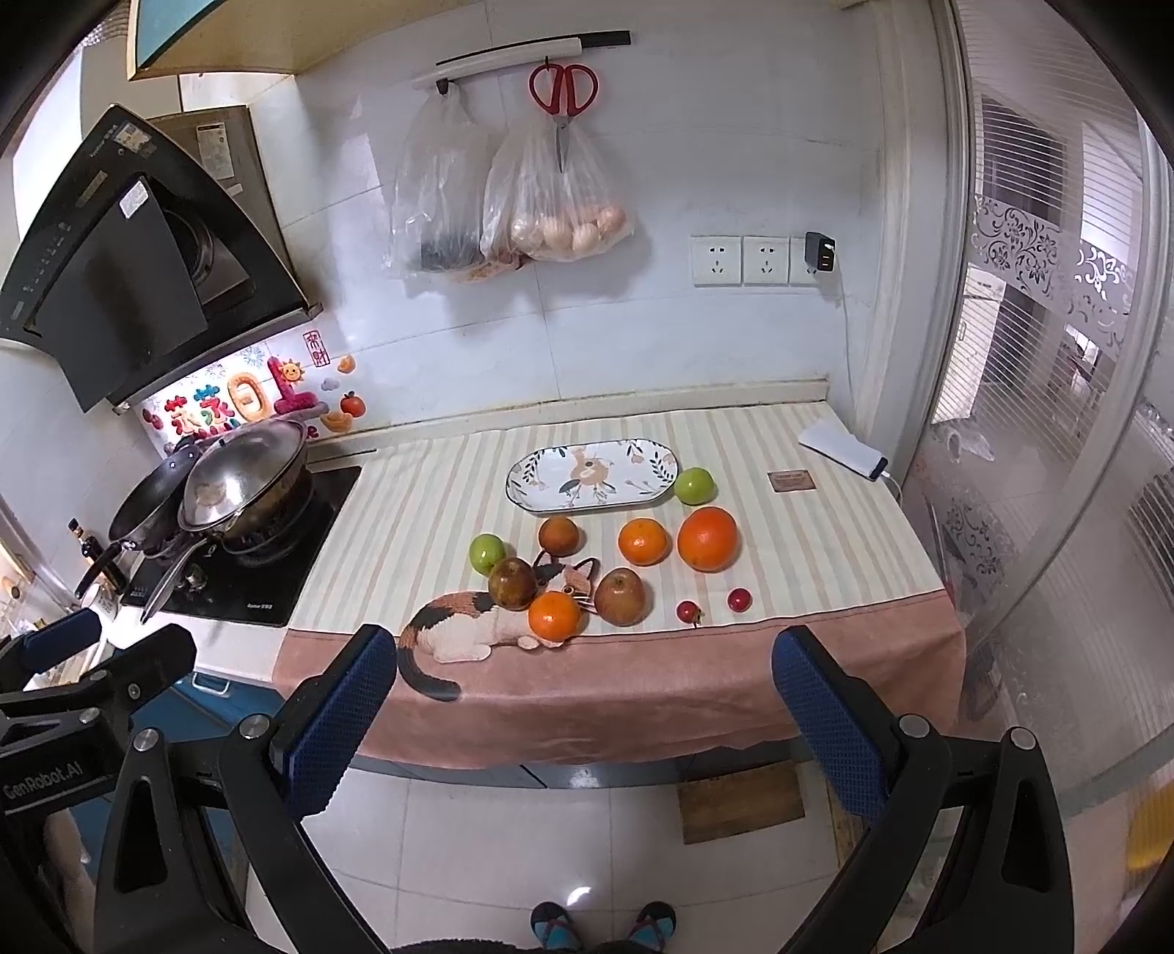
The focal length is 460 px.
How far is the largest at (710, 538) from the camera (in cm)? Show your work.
True size ≈ 8.7 cm
Edge pixels: (686, 563), (733, 516)
Apparent size = sqrt((733 - 686)^2 + (563 - 516)^2) = 66 px
Depth = focal length * true size / apparent size = 460 * 8.7 / 66 = 60.6 cm
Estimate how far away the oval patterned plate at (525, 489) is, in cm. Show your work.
True size ≈ 28.5 cm
Edge pixels: (505, 485), (678, 468)
Apparent size = sqrt((678 - 505)^2 + (485 - 468)^2) = 174 px
Depth = focal length * true size / apparent size = 460 * 28.5 / 174 = 75.3 cm
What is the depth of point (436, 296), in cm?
73.2
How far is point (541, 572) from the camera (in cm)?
63.5
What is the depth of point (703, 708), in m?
0.494
